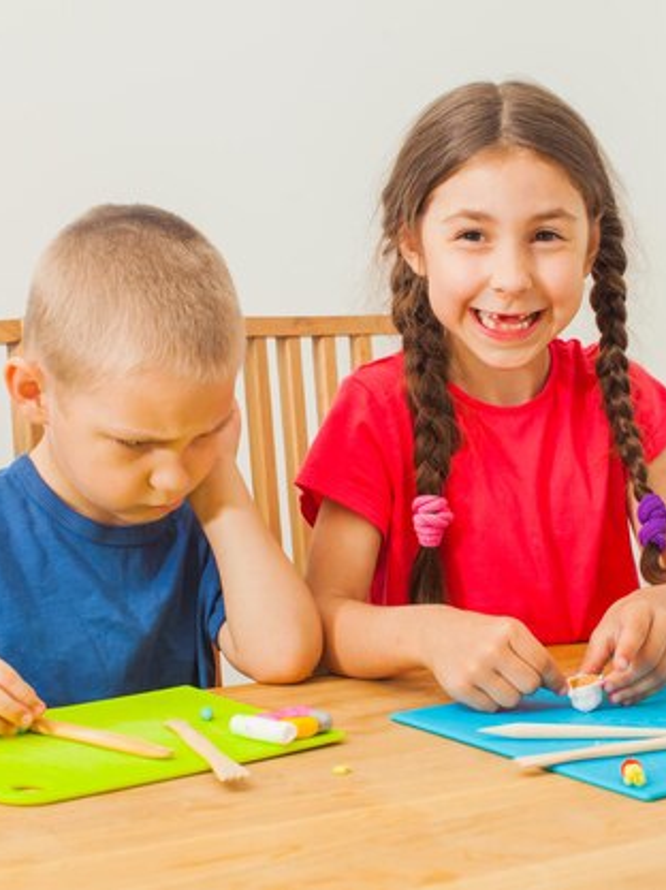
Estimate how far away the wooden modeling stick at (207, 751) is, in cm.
101.5
